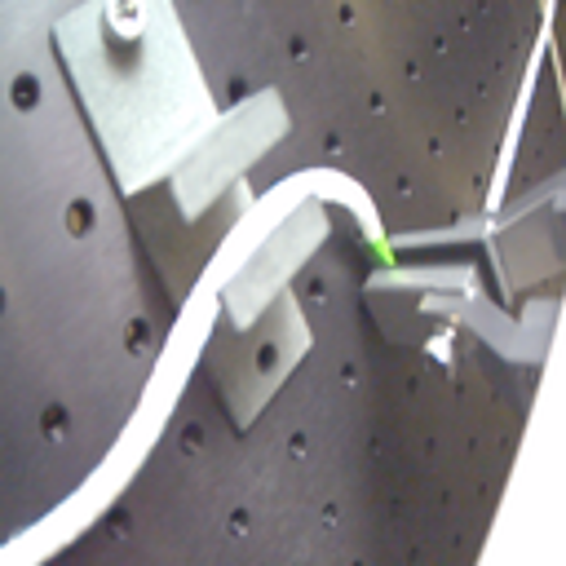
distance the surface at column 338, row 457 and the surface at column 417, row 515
As the crow flies, the surface at column 338, row 457 to the surface at column 417, row 515 is 5.3 centimeters.
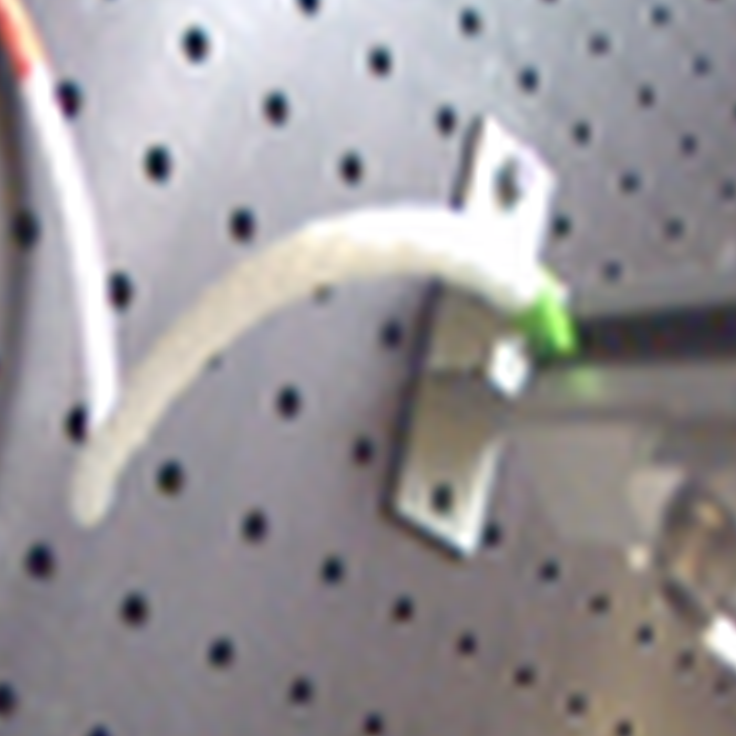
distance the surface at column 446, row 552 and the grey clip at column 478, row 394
As the crow flies, the surface at column 446, row 552 to the grey clip at column 478, row 394 is 3.6 centimeters.
